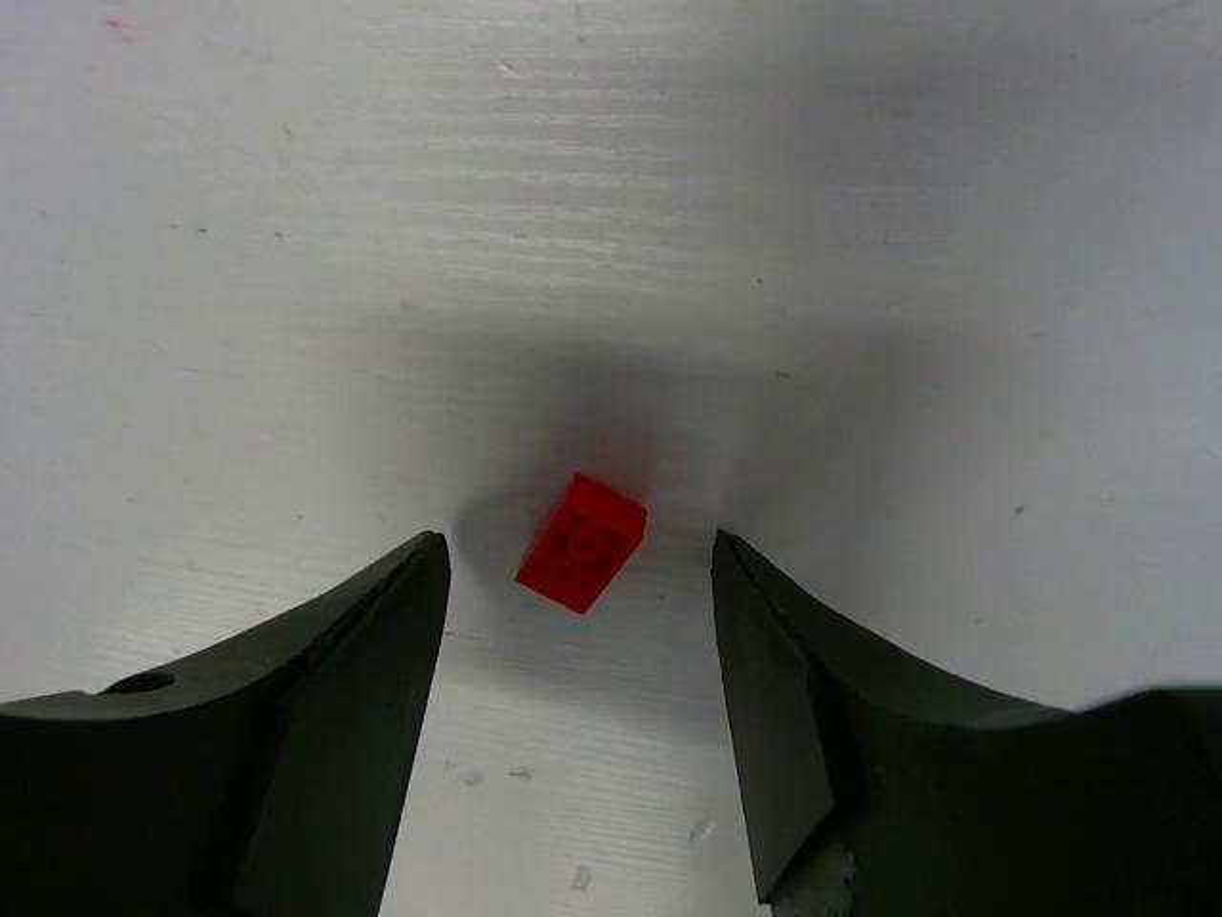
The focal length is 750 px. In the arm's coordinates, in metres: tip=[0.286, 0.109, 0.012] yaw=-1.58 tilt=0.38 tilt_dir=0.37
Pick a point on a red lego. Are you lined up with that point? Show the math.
Red lego: at (592, 533)
Going straight down, the gripper lands at: (579, 553)
Offset right in the picture ≈ 0.003 m
Offset up in the picture ≈ 0.009 m
Picture right, in the arm's axes = (cos(yaw), sin(yaw)) = (cos(-1.58), sin(-1.58)) = (-0.009, -1.000)
Picture up, in the arm's axes = (-sin(yaw), cos(yaw)) = (1.000, -0.009)
Move = offset right × picture right + offset up × picture up = 0.003 × (-0.009, -1.000) + 0.009 × (1.000, -0.009) = (0.009, -0.003) m
New position = tip + move = (0.286, 0.109) + (0.009, -0.003) = (0.295, 0.106) m
Length of the move = √(0.009² + (-0.003)²) = 0.009 m
Lined up (within 0.02 m)? 0.009 < 0.02, so yes
